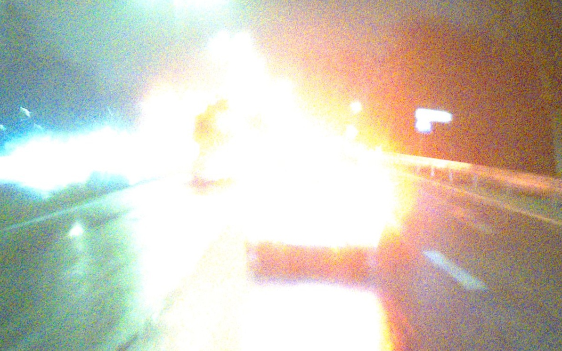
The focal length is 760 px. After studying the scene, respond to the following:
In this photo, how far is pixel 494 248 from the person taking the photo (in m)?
11.3

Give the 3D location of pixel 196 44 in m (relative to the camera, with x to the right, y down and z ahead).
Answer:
(-4.75, -6.96, 42.52)

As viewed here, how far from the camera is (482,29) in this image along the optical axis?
70.6 ft

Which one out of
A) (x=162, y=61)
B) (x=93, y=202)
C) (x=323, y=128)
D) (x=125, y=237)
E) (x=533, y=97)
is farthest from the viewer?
(x=162, y=61)

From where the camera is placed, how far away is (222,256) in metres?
10.5

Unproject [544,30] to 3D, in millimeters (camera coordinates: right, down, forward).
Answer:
(7232, -3796, 20470)

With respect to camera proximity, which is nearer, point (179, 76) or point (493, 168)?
point (493, 168)

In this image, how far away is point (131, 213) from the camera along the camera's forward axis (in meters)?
16.3

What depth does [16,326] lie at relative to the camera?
20.8 ft

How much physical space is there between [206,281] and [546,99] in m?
14.3

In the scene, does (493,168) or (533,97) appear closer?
(533,97)

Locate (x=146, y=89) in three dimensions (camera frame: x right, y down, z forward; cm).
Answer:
(-745, -457, 4238)

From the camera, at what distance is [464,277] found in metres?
8.98

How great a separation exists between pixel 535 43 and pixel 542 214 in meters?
5.58

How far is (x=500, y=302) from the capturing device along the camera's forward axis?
24.9ft

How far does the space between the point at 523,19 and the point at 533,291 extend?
44.6 ft

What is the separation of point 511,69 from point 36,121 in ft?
127

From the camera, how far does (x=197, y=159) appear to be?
27.5m

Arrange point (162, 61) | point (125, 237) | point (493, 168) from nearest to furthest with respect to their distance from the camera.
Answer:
point (125, 237) → point (493, 168) → point (162, 61)

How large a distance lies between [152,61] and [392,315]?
37.0m

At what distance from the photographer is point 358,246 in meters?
8.97

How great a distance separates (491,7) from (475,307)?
1442 cm

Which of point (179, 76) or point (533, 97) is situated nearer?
point (533, 97)
